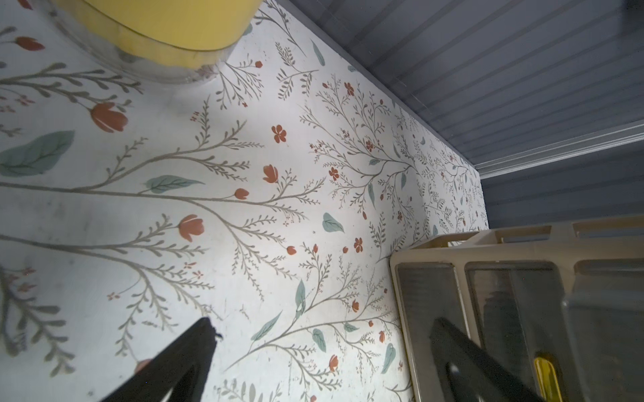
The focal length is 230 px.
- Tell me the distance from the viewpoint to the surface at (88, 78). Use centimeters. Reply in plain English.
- From the viewpoint of this photo, the surface at (88, 78) is 12.7 centimetres away.
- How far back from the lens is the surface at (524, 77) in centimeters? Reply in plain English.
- The surface at (524, 77) has a depth from the camera of 38.3 centimetres.
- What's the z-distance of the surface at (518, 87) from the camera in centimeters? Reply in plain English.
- Measured from the camera, the surface at (518, 87) is 40.5 centimetres away.
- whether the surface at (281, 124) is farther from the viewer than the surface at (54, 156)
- yes
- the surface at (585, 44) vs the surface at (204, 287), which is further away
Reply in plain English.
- Between the surface at (204, 287) and the surface at (585, 44), the one that lies farther from the camera is the surface at (585, 44).
